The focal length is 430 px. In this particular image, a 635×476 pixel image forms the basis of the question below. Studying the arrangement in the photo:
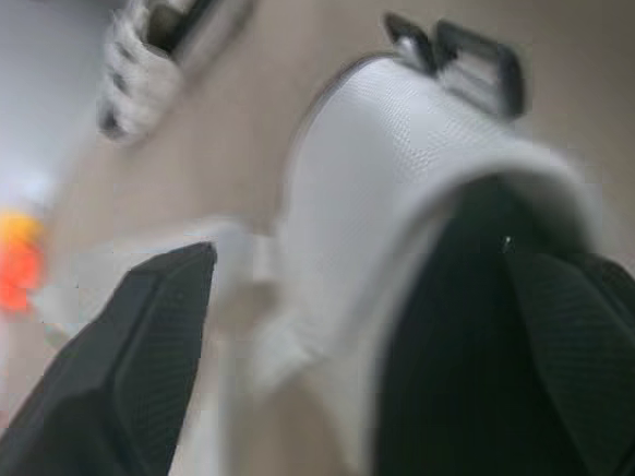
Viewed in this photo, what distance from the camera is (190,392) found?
8.2 centimetres

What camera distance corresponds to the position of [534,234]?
0.090 metres

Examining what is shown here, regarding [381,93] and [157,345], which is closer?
[157,345]

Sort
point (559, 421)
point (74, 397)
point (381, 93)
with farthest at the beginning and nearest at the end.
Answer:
point (381, 93) > point (559, 421) > point (74, 397)

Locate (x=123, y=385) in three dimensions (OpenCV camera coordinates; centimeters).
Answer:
(-2.7, 2.0, 5.9)

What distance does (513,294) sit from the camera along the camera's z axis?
0.090m

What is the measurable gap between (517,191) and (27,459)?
9.1 cm

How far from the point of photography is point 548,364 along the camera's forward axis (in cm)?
8.2

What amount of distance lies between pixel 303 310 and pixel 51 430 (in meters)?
0.074

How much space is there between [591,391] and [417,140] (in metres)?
0.058

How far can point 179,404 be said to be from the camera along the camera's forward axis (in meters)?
0.075

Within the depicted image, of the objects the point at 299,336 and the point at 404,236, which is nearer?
the point at 404,236

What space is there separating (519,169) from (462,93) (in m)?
0.038

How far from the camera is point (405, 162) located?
3.65 inches

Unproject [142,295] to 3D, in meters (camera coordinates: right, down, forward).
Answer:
(-0.029, 0.009, 0.070)

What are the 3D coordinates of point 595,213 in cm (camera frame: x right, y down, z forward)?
(5.5, -0.5, 8.4)

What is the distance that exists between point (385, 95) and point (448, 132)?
3.1cm

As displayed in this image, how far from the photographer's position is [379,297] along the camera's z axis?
0.301ft

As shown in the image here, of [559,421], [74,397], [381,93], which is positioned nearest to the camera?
[74,397]

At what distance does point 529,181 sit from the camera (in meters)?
0.082

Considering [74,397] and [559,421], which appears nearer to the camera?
[74,397]

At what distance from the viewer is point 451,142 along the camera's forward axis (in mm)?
86

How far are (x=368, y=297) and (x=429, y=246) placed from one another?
0.67 inches
